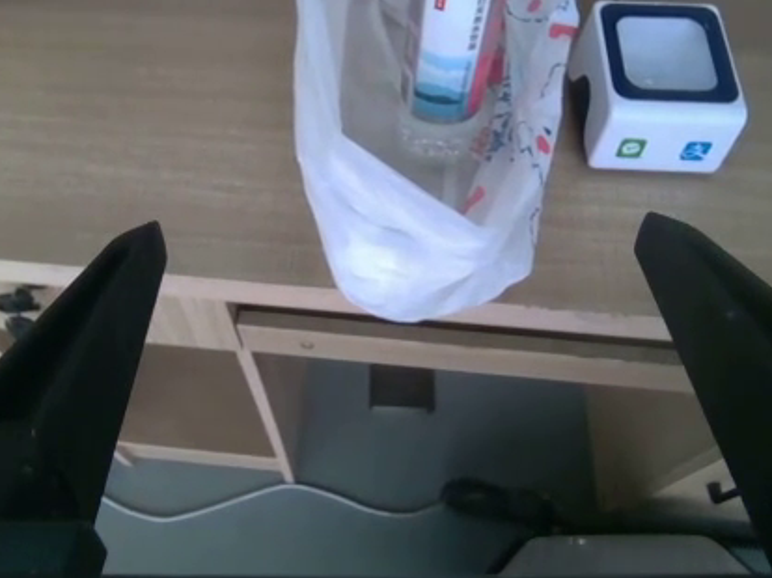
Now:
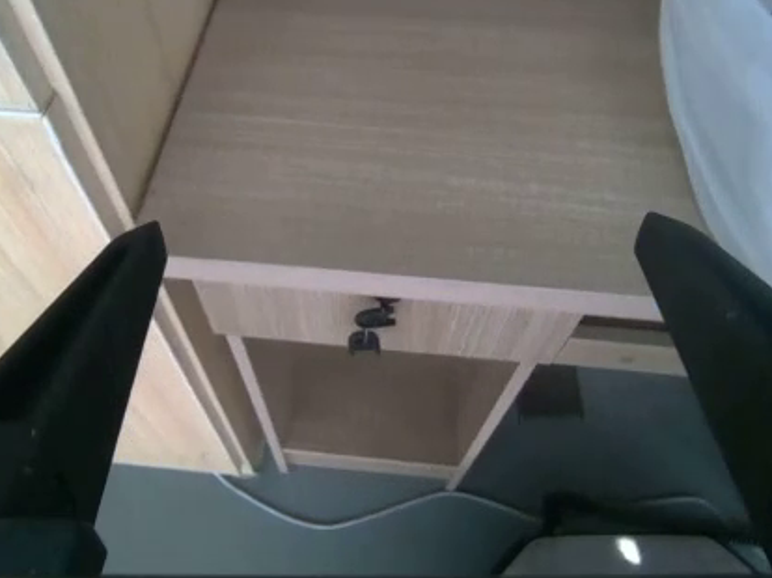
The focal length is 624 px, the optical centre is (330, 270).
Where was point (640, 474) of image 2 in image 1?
[481, 467]
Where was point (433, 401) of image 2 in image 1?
hidden
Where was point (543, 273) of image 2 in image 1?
hidden
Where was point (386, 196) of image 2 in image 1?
[18, 184]
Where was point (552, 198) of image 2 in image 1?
[181, 184]
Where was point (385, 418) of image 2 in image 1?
[215, 410]
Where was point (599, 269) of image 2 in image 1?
[197, 253]
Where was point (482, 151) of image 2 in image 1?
[131, 140]
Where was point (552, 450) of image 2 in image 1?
[397, 443]
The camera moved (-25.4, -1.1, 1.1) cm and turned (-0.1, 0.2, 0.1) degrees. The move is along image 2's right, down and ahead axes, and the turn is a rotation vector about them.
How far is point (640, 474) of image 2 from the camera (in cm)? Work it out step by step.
In image 1: (481, 467)
Lens distortion: small
Without the rotation = (481, 467) rotated by (0.1, -0.2, -0.1) degrees = (479, 465)
Disparity in x = 479 − 640 = -161 px
Pixels from centre = 479 − 330 = 149 px
Depth = (focal length × move right − pixels from centre × move ahead) / disparity = (624 × (-25.4) − 149 × 1.1) / (-161) = (-15849.6 − 163.9) / (-161) = -16013.5 / (-161) = 99.5 cm
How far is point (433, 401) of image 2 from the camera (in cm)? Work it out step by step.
In image 1: hidden, so can't triangulate
Estimated depth ≈ 92.9 cm
